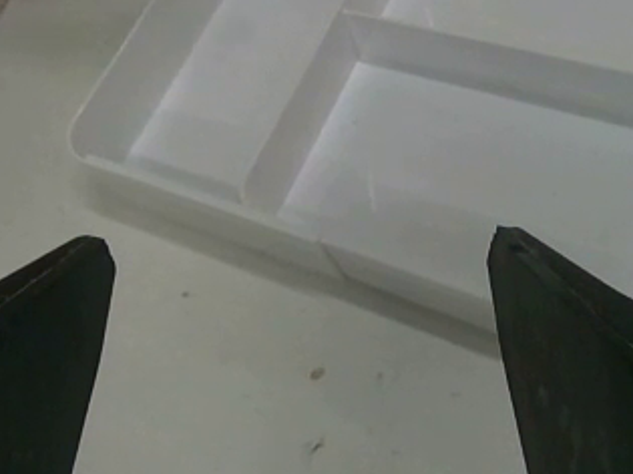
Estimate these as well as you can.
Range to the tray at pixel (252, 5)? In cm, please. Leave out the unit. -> 39.9
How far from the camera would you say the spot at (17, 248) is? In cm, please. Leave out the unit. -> 38.4
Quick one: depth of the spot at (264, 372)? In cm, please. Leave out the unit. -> 32.0
